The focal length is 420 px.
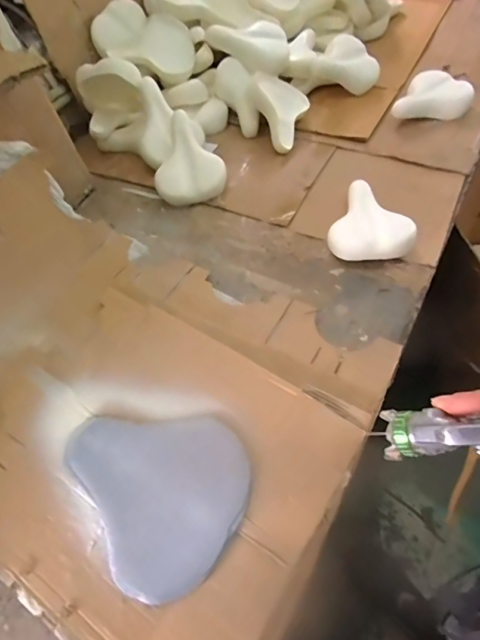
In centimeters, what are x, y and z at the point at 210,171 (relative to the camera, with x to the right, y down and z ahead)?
(-8.0, -40.4, 114.5)

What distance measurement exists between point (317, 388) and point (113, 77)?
1.095 m

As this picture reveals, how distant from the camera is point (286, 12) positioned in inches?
59.63

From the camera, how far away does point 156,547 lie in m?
0.641

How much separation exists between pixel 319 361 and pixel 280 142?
2.499ft

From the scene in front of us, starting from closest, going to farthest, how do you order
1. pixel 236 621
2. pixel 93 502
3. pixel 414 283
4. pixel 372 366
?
pixel 236 621
pixel 93 502
pixel 372 366
pixel 414 283

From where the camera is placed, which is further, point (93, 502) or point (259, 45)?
point (259, 45)

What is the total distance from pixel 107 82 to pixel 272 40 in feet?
1.753

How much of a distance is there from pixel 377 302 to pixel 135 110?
3.235ft

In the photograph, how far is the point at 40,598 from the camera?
2.042 ft

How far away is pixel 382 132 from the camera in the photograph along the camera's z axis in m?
1.249

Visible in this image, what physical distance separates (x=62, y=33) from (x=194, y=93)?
436mm

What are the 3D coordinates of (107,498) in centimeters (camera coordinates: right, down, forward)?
(-21.3, 28.6, 67.9)

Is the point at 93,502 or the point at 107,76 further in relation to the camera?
the point at 107,76

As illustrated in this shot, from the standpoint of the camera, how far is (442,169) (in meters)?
1.188

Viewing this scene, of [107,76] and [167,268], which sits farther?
[107,76]

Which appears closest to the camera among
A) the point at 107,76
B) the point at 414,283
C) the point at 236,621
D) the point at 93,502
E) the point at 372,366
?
the point at 236,621

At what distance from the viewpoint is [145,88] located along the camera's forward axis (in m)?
1.227

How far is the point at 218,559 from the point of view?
62.5 cm

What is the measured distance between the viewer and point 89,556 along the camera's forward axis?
649 mm

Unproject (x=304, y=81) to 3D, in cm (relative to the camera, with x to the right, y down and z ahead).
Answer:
(21.6, -79.5, 140.8)

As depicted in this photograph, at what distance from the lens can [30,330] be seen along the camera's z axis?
34.74 inches

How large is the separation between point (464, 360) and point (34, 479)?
1.145 meters
